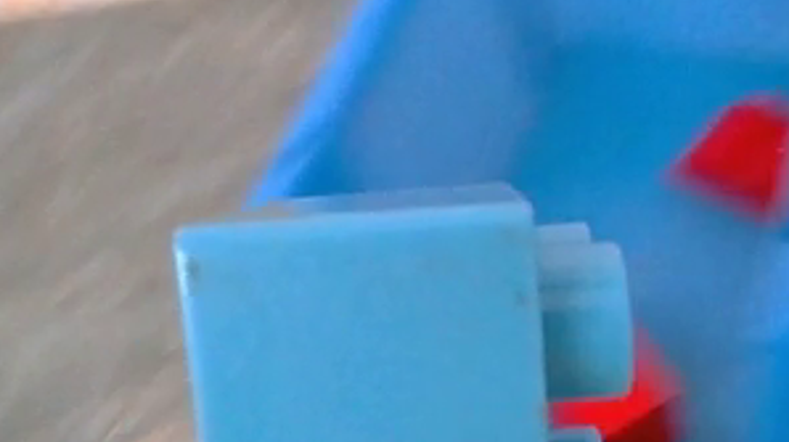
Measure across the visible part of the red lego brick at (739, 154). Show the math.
Real span ≈ 3.8 cm
Opposite edges: (725, 198), (758, 97)
Span in the image = √((758 − 725)² + (198 − 97)²) = 106 px
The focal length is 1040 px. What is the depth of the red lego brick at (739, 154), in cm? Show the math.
Distance = focal length × real span ÷ span in the image = 1040 × 3.8 ÷ 106 = 37.3 cm
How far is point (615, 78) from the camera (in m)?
0.416
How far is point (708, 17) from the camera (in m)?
0.396
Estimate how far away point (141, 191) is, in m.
0.460
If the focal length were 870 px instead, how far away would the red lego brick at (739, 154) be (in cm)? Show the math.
Distance = focal length × real span ÷ span in the image = 870 × 3.8 ÷ 106 = 31.2 cm
